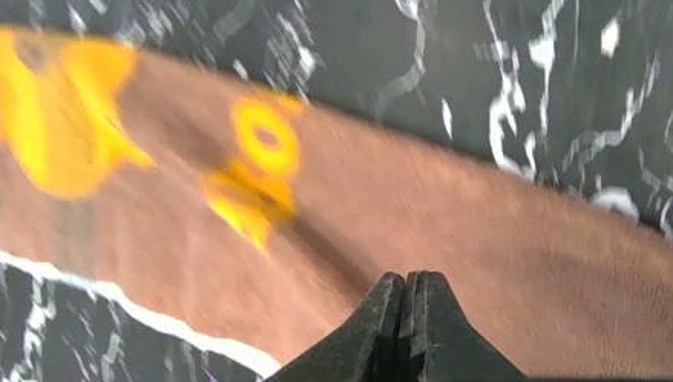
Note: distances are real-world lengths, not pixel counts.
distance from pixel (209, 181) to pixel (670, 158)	7.1 inches
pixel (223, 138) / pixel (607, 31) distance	6.3 inches
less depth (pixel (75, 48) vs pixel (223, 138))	Pixel (223, 138)
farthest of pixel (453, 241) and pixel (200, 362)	Pixel (200, 362)
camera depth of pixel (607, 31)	7.2 inches
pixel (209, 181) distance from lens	11.2 inches
